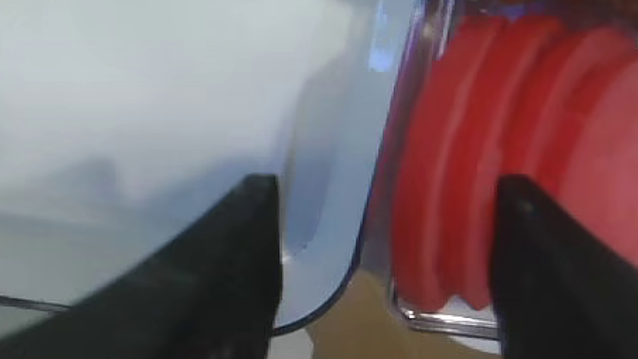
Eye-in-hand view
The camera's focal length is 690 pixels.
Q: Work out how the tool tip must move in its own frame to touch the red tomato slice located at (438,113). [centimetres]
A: Shift 1 cm to the right, 0 cm up and 5 cm forward.
